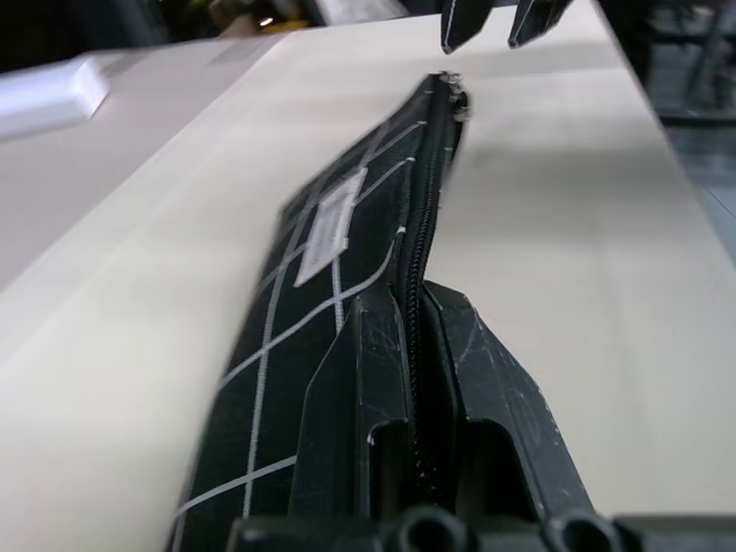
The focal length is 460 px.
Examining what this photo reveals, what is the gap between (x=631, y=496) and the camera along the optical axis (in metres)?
0.137

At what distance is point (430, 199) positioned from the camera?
11.0 cm

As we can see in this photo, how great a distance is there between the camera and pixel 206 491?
0.439 ft

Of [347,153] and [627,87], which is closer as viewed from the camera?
[347,153]

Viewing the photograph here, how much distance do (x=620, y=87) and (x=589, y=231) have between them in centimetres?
18.4

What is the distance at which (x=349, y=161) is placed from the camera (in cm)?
19.9

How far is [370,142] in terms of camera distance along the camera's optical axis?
0.623 ft

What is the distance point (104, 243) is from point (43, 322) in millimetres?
70

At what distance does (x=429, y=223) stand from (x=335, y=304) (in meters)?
0.039

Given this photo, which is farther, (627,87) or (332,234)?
(627,87)

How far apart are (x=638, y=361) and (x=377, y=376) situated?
14.7 cm

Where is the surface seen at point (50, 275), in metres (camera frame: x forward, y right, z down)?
(0.282, -0.200, -0.002)

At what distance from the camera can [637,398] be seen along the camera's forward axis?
15.9cm

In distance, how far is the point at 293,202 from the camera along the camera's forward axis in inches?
10.06

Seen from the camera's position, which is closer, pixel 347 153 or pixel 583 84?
pixel 347 153

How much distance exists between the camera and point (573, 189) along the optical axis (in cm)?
25.5

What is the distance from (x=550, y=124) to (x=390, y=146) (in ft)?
0.660

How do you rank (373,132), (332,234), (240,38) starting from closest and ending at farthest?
(332,234) < (373,132) < (240,38)

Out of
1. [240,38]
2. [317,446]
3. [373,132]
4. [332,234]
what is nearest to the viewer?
[317,446]

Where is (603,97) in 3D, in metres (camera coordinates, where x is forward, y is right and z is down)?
(0.333, 0.174, -0.134)

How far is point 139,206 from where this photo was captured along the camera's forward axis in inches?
12.94

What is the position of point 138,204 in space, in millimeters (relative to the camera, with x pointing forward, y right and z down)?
(330, -168, -54)
